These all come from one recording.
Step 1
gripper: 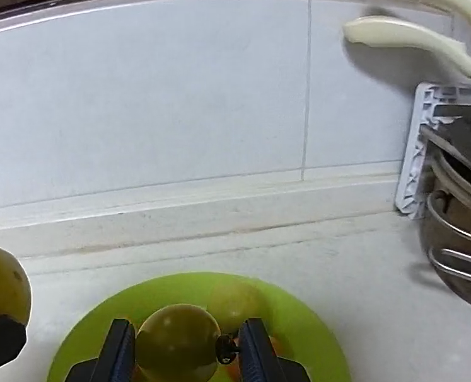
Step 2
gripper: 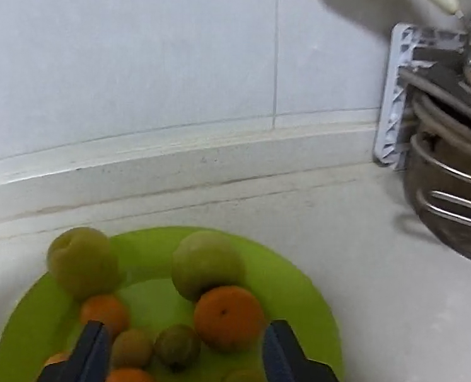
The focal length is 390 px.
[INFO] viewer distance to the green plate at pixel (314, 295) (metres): 0.26
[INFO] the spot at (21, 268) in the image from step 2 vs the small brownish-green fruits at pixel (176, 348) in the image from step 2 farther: spot at (21, 268) in the image from step 2
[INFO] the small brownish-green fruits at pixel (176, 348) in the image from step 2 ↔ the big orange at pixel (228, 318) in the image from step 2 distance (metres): 0.04
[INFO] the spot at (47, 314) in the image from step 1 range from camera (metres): 0.32
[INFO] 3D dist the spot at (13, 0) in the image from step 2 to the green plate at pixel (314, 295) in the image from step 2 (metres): 0.33
